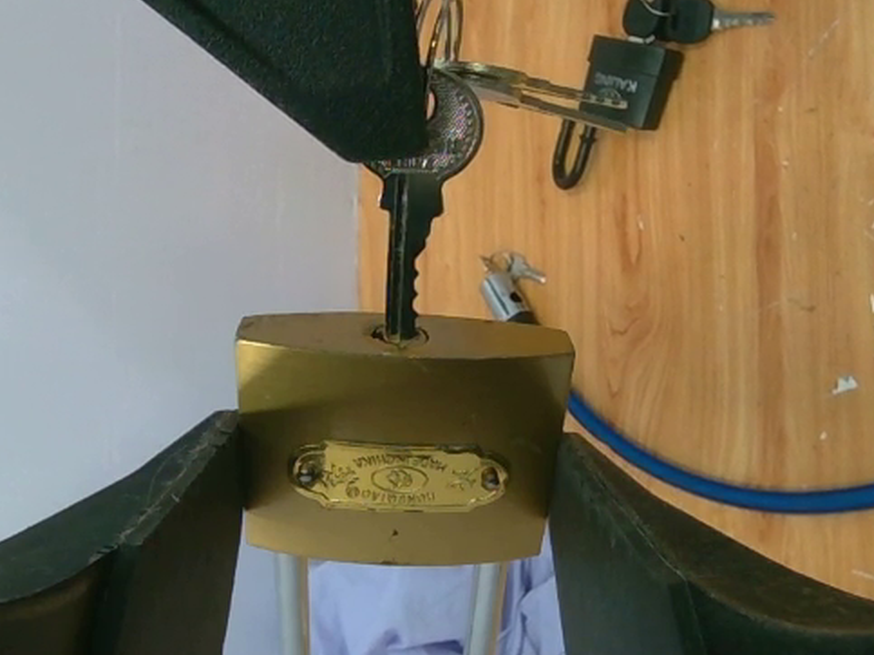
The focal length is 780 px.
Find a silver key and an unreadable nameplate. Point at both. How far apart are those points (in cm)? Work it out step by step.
Silver key: pixel (415, 174), depth ≈ 11.7 cm
Unreadable nameplate: pixel (355, 476), depth ≈ 13.2 cm
Gap across the image ≈ 4.9 cm
Depth gap = 13.2 - 11.7 = 1.5 cm
Straight-line distance = √(gap across the image² + depth gap²) = √(4.9² + 1.5²) = 5.1 cm
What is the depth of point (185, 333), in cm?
69.0
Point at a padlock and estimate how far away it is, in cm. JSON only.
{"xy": [399, 433], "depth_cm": 13.1}
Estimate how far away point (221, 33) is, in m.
0.101
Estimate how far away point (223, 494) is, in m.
0.120
